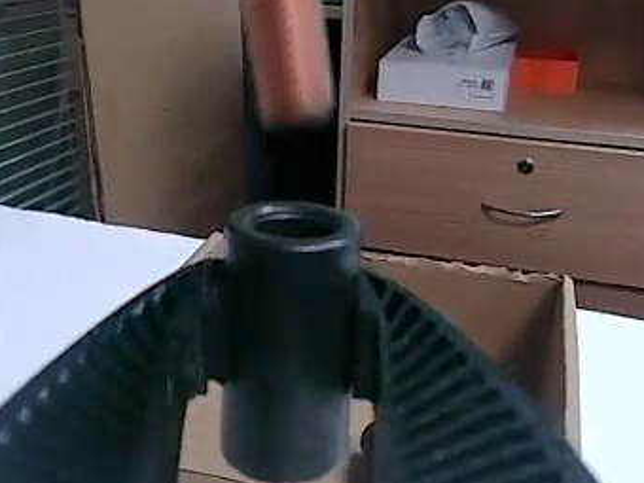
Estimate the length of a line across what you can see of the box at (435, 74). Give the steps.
Real size: about 14.9 cm
Edge pixels: (379, 72), (508, 77)
Apparent size = sqrt((508 - 379)^2 + (77 - 72)^2) = 129 px
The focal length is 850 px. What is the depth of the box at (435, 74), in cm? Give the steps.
Distance = focal length * real size / apparent size = 850 * 14.9 / 129 = 98.2 cm
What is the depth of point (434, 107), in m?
1.005
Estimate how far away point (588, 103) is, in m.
1.022
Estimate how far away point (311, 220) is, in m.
0.134
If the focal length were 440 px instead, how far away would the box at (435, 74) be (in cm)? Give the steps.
Distance = focal length * real size / apparent size = 440 * 14.9 / 129 = 50.8 cm
